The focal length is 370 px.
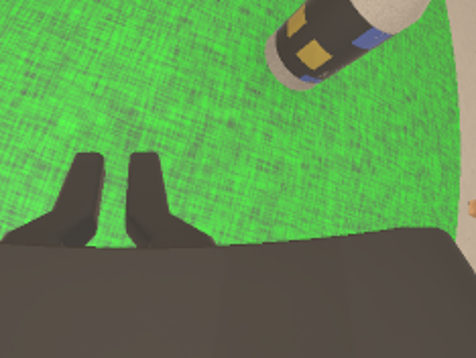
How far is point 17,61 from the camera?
0.175m

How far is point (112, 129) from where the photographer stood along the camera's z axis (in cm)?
19.5

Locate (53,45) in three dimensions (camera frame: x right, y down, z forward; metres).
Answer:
(-0.105, -0.077, 0.185)

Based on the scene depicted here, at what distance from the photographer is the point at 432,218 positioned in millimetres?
300

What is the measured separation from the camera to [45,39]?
0.602 ft

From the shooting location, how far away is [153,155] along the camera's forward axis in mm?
96

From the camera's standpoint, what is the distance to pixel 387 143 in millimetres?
286

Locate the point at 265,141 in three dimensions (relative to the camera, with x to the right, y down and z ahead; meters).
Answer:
(0.018, -0.024, 0.236)

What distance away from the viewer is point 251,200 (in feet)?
0.740

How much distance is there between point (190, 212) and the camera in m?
0.208

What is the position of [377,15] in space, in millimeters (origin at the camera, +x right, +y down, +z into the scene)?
(73, -77, 163)

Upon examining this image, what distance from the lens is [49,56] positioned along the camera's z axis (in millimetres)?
184
